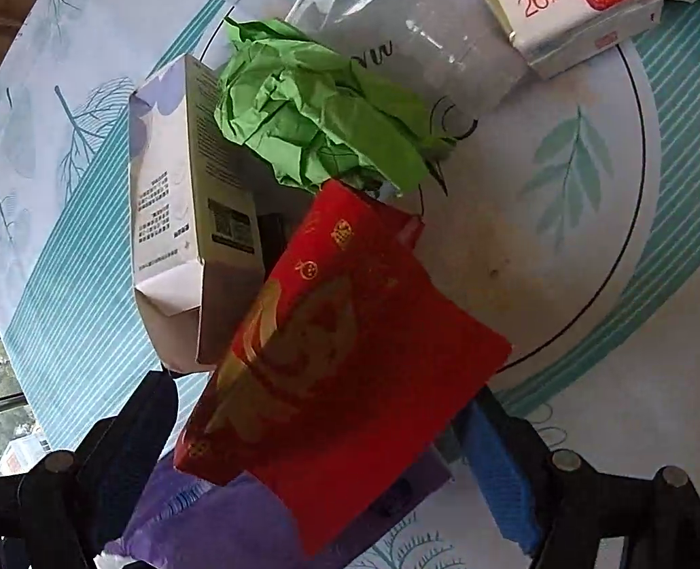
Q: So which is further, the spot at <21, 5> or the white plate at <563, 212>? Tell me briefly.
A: Probably the spot at <21, 5>.
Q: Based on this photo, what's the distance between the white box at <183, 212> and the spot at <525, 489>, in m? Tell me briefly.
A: Around 0.123 m.
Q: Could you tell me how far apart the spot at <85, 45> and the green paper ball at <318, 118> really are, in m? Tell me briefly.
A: Roughly 0.231 m in a straight line.
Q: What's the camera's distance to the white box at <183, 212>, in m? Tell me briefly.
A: It's roughly 0.126 m from the lens.
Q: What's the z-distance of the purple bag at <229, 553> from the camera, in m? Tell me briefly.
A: The depth is 0.116 m.
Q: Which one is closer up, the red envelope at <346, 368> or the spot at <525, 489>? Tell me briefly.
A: The spot at <525, 489> is closer.
